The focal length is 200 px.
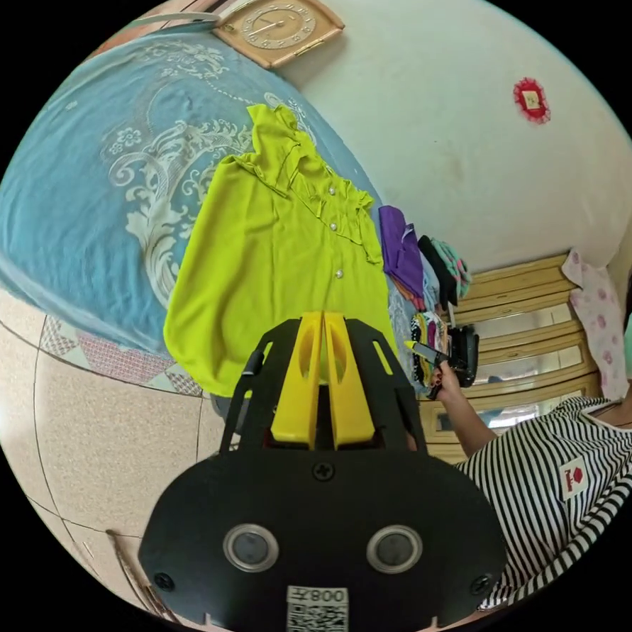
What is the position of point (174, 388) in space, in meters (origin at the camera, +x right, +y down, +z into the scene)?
(-0.536, 0.269, 0.609)

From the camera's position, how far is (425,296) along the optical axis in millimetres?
1112

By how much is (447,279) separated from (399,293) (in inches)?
14.00

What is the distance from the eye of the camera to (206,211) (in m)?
0.229

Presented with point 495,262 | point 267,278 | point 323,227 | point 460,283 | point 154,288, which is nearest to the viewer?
point 154,288

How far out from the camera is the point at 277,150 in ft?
1.149

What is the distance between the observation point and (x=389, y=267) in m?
0.823

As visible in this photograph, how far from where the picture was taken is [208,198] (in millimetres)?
233

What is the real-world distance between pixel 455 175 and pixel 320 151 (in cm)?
89.4

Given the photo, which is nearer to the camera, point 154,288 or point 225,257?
point 154,288

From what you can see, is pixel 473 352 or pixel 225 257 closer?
pixel 225 257

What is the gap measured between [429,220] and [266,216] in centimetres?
137.0

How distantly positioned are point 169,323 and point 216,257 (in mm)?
103

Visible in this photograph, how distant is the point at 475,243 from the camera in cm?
129.0

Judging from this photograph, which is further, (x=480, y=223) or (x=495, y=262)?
(x=495, y=262)

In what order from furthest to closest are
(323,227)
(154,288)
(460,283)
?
(460,283) → (323,227) → (154,288)

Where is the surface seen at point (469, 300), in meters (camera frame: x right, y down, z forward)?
(1.505, -0.161, 1.585)

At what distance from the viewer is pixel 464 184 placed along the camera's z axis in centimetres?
85.3

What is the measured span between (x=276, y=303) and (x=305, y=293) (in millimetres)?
81

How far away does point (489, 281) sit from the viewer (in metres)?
1.484

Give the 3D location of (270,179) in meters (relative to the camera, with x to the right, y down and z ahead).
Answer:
(-0.093, -0.273, 0.339)

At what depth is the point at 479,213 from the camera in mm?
1017

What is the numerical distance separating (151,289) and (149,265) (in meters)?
0.027
